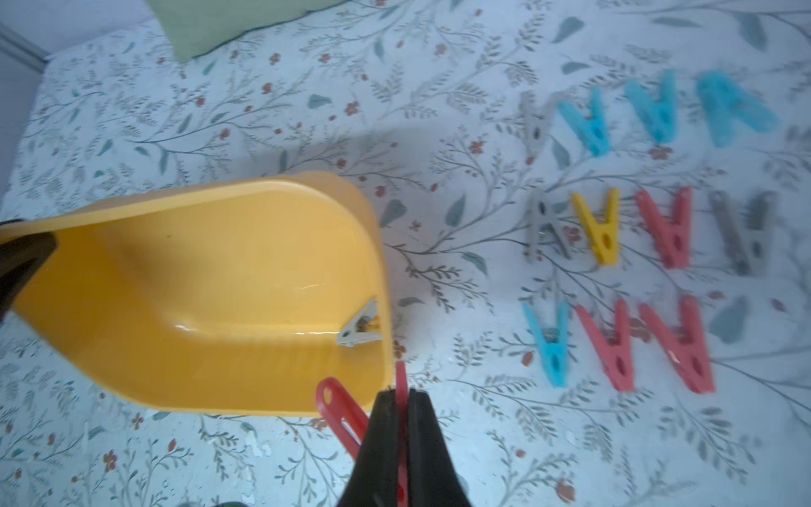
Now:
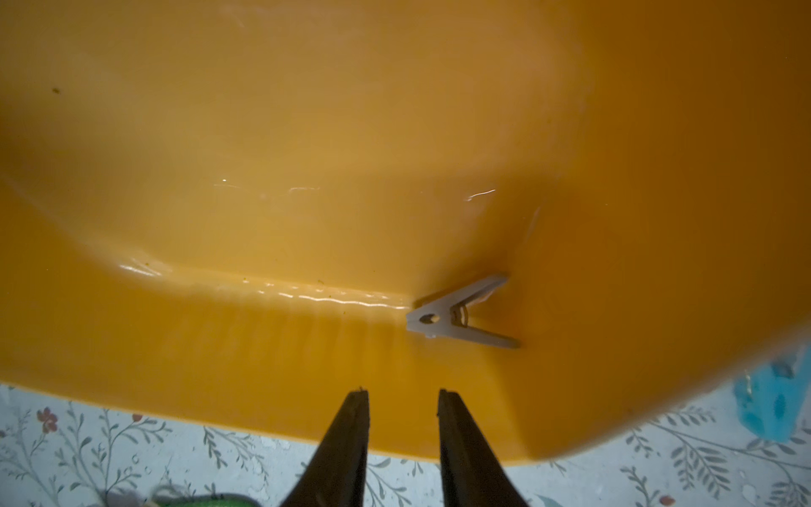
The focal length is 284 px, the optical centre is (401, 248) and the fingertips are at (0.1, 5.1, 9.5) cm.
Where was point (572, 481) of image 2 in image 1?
[457, 447]
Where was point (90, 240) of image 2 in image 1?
[167, 311]
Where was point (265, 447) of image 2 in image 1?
[255, 457]
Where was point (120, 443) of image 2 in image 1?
[156, 472]
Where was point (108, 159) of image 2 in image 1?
[184, 266]
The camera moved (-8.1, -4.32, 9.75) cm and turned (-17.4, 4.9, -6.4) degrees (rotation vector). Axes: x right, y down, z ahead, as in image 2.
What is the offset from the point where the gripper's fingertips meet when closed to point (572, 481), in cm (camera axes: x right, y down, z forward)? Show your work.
In image 1: (457, 447)
Lens distortion: small
Without the rotation = (457, 447) rotated by (17.4, -4.9, 6.4) degrees = (411, 340)
Parallax in x = 411 - 572 = -161 px
Pixels from centre = 411 - 401 = 10 px
Depth = (focal length · move right - pixels from centre · move ahead) / parallax = (284 · (-8.1) - 10 · 9.75) / (-161) = (-2300.4 - 97.5) / (-161) = -2397.9 / (-161) = 14.9 cm
Right of the camera ≈ 9.0 cm
Down from the camera ≈ 11.4 cm
Offset = (right, down, depth) - fingertips = (9.0, 11.4, 14.9) - (0.1, 5.1, 9.5) = (8.9, 6.3, 5.4) cm
Between the fingers? no
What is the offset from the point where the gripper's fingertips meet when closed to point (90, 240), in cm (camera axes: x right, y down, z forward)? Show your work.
In image 1: (167, 311)
Lens distortion: small, but non-square pixels can throw off triangulation
Depth by eye ≈ 15.2 cm
Right of the camera ≈ -16.8 cm
Down from the camera ≈ -0.4 cm
Offset = (right, down, depth) - fingertips = (-16.8, -0.4, 15.2) - (0.1, 5.1, 9.5) = (-16.9, -5.5, 5.7) cm
Between the fingers? no
